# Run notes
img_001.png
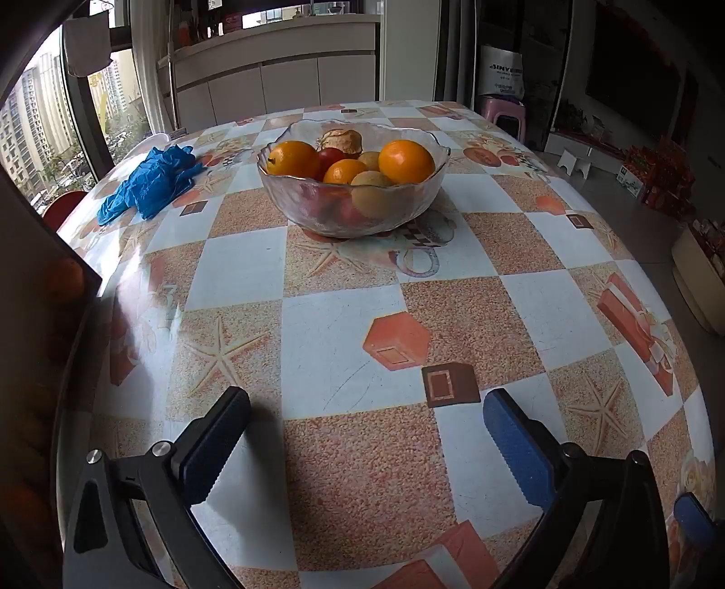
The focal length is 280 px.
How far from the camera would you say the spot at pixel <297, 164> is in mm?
152

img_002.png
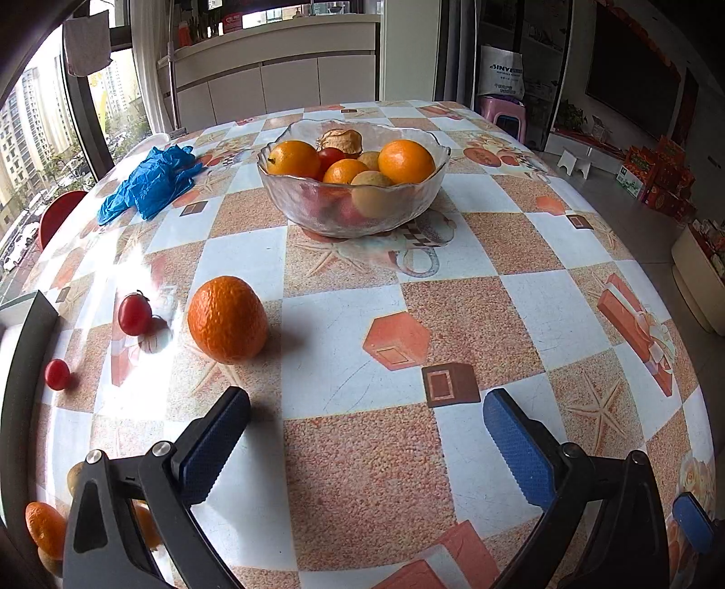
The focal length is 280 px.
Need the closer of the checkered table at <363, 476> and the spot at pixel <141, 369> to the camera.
checkered table at <363, 476>

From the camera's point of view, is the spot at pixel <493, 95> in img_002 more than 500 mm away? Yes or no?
Yes

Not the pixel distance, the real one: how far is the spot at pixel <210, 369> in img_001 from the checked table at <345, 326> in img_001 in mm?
70

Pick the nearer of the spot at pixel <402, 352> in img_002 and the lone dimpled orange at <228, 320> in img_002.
lone dimpled orange at <228, 320> in img_002

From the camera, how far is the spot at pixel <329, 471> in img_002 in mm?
95

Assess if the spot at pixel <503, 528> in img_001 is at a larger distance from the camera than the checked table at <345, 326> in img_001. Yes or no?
No

